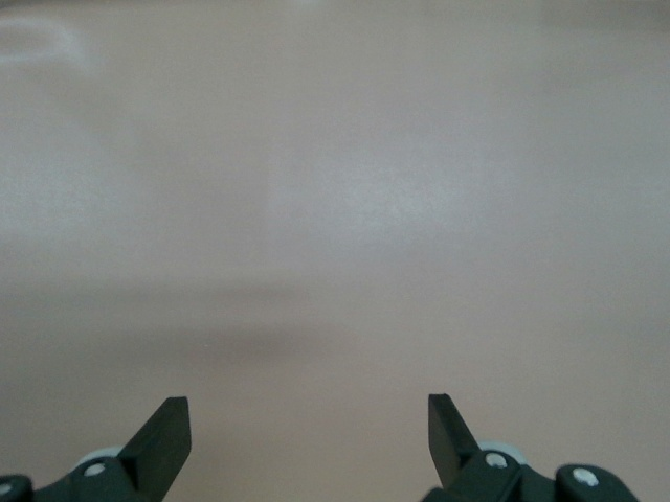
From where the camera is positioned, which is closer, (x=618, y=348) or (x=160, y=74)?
(x=160, y=74)

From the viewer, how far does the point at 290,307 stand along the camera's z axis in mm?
647

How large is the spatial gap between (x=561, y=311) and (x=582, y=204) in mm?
178

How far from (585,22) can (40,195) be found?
0.898 m

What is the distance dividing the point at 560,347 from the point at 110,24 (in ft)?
2.890

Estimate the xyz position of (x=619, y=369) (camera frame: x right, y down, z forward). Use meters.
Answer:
(0.470, 0.196, 0.669)

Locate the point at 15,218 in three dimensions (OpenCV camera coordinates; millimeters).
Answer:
(-498, -53, 619)

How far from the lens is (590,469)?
0.095 metres

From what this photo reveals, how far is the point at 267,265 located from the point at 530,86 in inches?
19.93

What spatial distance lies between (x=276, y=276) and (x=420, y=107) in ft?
1.151

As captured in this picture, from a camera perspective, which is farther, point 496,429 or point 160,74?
point 496,429

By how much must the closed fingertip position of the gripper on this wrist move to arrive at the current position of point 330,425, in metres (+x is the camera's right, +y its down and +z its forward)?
(-0.001, 0.222, 0.494)

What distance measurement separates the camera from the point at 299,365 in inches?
25.66

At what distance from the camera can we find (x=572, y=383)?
26.29 inches

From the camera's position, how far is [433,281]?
0.652m

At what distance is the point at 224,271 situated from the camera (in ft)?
2.102

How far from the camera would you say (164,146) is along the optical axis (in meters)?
0.628

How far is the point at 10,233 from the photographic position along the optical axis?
0.619 metres

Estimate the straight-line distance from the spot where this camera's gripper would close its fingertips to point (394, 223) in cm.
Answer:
50.3

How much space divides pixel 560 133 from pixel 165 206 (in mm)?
639

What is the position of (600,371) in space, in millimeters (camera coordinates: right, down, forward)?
(438, 199, 668)

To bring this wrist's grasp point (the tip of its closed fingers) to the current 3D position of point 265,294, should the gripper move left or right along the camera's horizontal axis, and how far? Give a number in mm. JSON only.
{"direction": "left", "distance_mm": 104}

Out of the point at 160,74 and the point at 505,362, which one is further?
the point at 505,362

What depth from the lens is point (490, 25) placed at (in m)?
0.635

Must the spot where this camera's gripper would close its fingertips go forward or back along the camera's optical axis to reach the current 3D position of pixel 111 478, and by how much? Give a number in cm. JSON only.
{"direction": "back", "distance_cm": 6.2}
